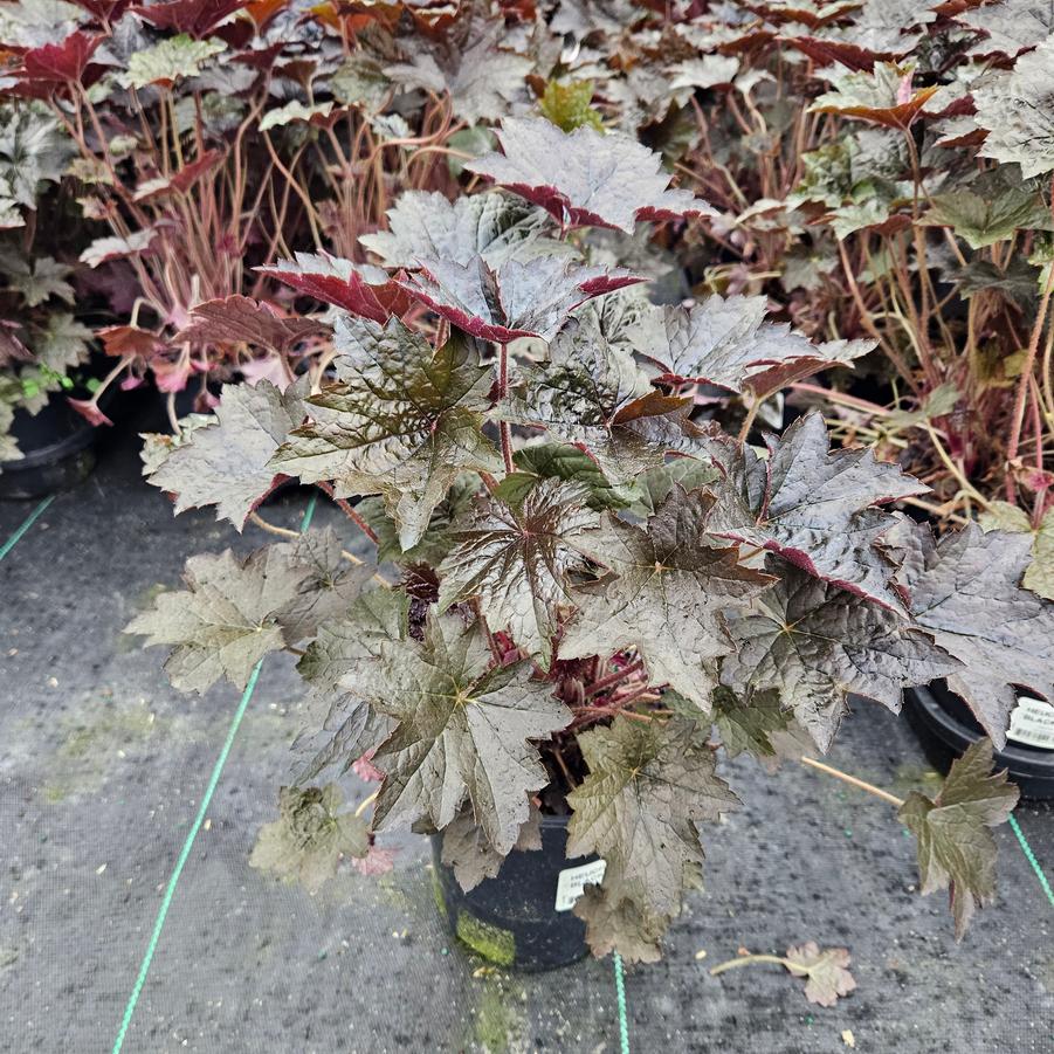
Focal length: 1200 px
Of the two, the black nursery pot located at (522,903) and the green leaf located at (461,732), the farther is the black nursery pot.
The depth of the maple-shaped leaf located at (585,176) is 671mm.
Weighing the surface at (41,764) against the surface at (702,346) for camera distance, the nearer is the surface at (702,346).
